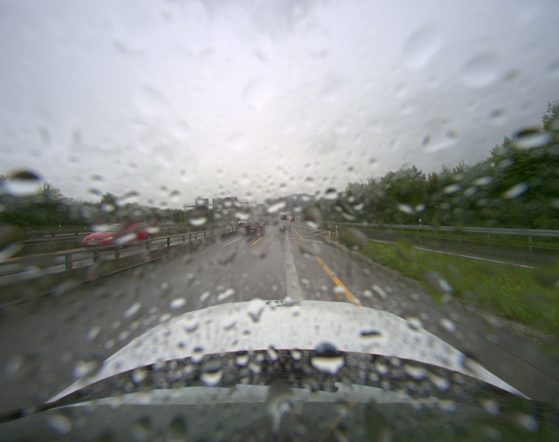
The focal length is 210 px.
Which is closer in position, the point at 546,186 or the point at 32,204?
the point at 546,186

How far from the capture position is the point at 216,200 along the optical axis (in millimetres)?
78170

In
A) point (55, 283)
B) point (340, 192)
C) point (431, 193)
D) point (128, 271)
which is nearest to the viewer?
point (55, 283)

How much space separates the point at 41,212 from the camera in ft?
116

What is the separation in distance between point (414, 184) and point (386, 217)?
545cm

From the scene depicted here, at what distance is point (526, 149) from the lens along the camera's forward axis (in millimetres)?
15510

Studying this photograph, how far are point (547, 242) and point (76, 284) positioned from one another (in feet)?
64.3

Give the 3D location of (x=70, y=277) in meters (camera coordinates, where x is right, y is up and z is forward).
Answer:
(-5.09, -1.36, 5.29)

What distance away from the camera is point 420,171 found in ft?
119

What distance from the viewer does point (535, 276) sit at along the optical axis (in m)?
5.12

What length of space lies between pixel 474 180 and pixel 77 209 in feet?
192

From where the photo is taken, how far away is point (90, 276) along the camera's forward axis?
5641 millimetres

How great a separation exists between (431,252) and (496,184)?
12.7 m

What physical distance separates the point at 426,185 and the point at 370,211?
39.5 feet

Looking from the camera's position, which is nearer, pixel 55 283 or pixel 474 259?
pixel 55 283

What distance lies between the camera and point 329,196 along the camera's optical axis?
5526 cm

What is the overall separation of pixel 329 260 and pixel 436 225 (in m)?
19.0

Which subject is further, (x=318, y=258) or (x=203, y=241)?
(x=203, y=241)

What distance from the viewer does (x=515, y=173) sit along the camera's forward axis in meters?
17.4

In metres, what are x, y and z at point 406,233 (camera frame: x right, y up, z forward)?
(12.30, -1.14, 20.64)

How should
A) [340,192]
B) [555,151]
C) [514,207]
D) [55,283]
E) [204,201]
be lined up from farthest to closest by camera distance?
[204,201], [340,192], [514,207], [555,151], [55,283]

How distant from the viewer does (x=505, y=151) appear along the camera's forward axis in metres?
16.5

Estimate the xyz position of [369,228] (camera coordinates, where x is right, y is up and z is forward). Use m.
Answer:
(11.96, -0.94, 28.21)
